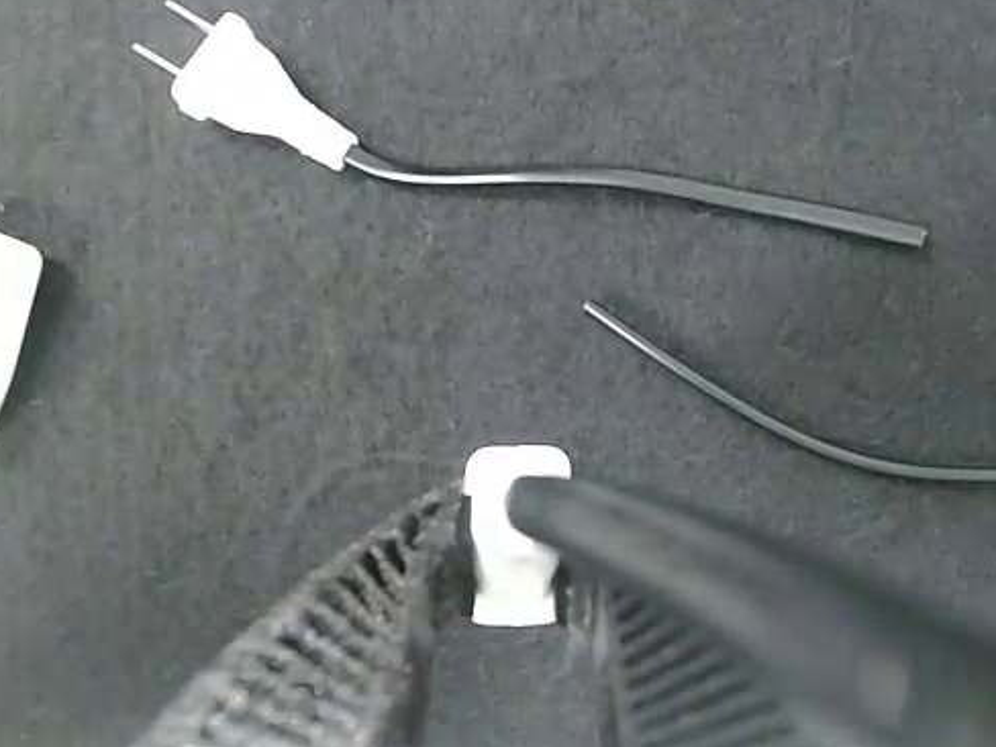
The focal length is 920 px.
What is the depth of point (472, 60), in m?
0.206
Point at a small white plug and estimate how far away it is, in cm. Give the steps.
Location: (233, 82)
Edge pixels: (215, 122), (279, 61)
Span in the image = √((279 − 215)² + (122 − 61)²) = 88 px
Physical span ≈ 2.0 cm
Distance from the camera = focal length × physical span / span in the image = 920 × 2.0 / 88 = 20.9 cm
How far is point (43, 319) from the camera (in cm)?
22.1
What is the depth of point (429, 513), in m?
0.121
